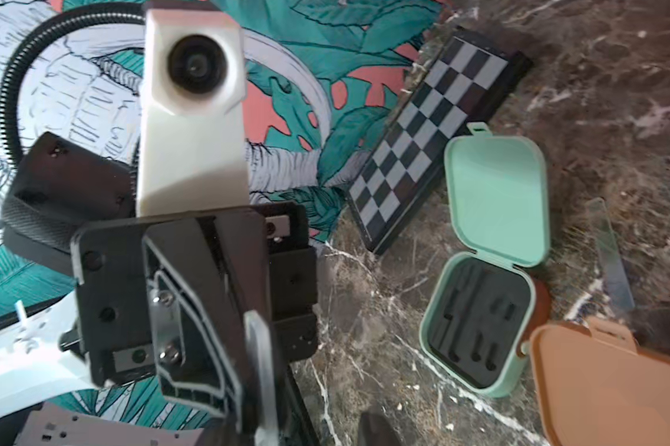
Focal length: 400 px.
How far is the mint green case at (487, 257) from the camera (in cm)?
32.8
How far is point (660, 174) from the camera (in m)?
0.296
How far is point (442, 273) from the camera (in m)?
0.424
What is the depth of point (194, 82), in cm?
15.4
